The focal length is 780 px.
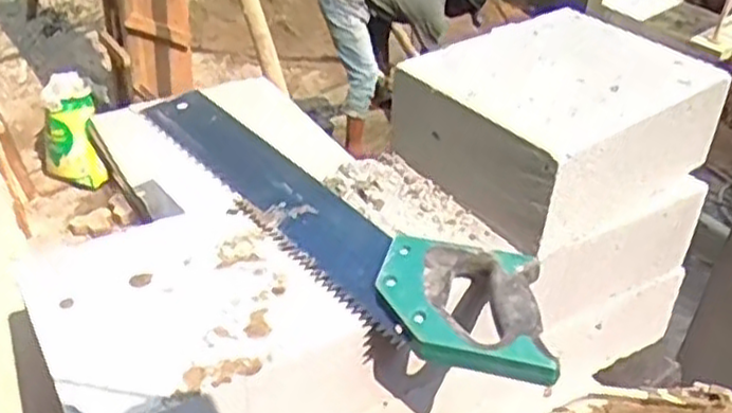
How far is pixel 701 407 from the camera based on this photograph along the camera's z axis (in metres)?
0.516

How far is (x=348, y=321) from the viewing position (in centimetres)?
57.1

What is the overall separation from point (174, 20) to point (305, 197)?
89.57 inches

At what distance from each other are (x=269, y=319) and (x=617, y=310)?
353 mm

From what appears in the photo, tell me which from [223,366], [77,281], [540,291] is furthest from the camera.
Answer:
[540,291]

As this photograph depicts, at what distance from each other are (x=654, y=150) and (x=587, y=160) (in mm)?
95

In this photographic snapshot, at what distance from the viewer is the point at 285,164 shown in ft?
2.326

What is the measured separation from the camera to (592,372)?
77.3 cm

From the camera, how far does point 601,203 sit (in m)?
0.636

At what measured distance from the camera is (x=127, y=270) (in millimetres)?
609

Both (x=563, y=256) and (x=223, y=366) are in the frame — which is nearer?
(x=223, y=366)

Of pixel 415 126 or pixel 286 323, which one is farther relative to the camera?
pixel 415 126

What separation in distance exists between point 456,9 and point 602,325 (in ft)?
6.598

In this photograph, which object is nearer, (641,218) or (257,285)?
(257,285)

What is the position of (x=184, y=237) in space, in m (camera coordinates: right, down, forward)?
(-0.149, 0.026, 0.643)

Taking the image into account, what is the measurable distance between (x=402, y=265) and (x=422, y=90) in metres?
0.164

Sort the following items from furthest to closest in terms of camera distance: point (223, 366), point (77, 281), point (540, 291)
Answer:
point (540, 291) > point (77, 281) > point (223, 366)

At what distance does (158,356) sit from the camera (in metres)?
0.542

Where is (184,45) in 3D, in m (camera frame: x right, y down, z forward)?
(-0.653, -0.581, 2.819)

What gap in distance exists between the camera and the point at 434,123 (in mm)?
668

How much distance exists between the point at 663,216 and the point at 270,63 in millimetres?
1709

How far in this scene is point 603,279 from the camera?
2.309 feet

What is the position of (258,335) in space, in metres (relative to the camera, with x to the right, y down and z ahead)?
(-0.077, 0.092, 0.561)
